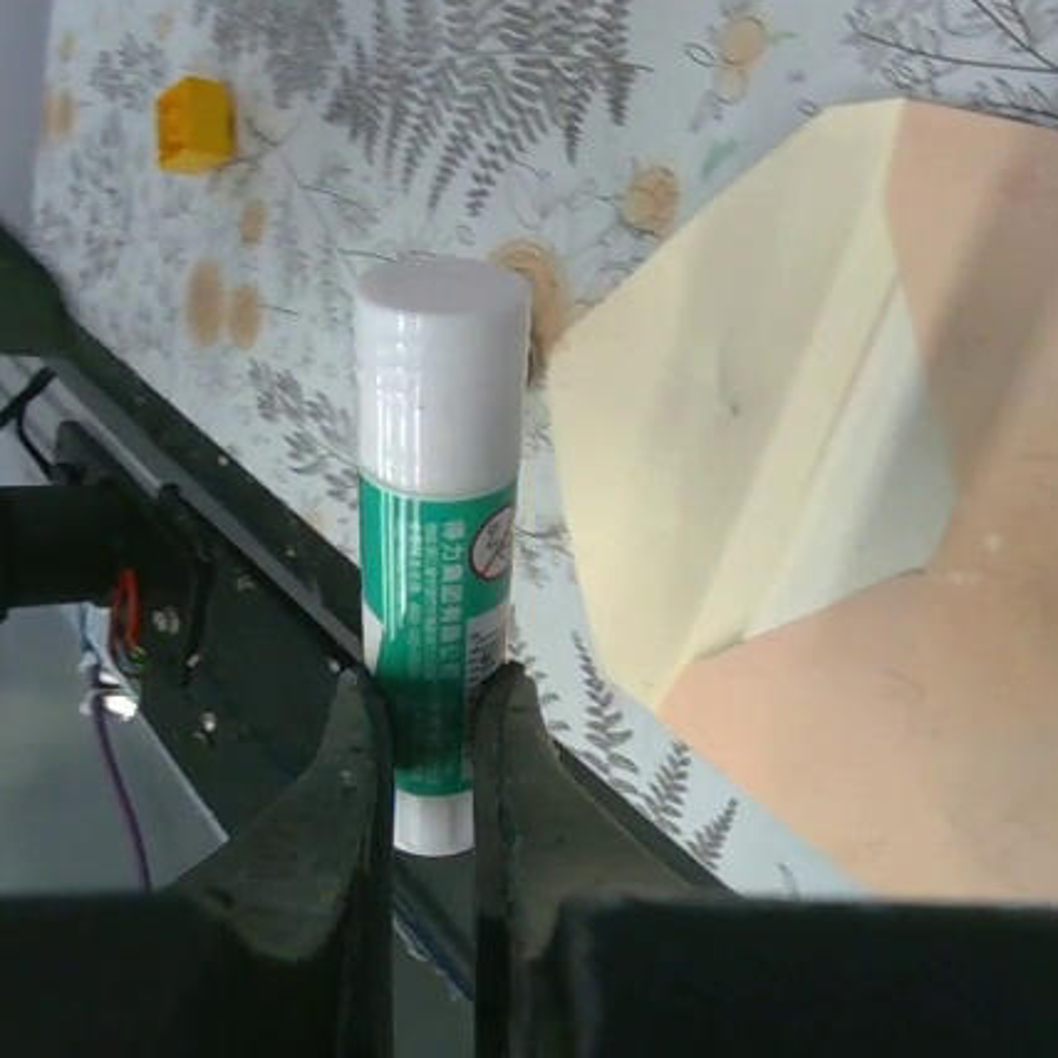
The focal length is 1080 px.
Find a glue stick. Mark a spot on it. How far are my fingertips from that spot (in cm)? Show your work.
Where the fingertips would meet: pixel (440, 689), depth ≈ 14.9 cm
Glue stick: pixel (439, 308), depth ≈ 11.2 cm
Forward = object depth - fingertip depth = 11.2 - 14.9 = -3.7 cm
Right of the fingertips ≈ 0.0 cm
Down from the fingertips ≈ -4.4 cm
Distance = sqrt(forward^2 + right^2 + down^2) = sqrt((-3.7)^2 + 0.0^2 + (-4.4)^2) = 5.7 cm
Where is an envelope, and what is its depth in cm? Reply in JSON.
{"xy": [1009, 402], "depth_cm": 21.3}
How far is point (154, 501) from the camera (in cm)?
54.2
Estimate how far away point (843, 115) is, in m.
0.236
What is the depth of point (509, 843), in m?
0.085
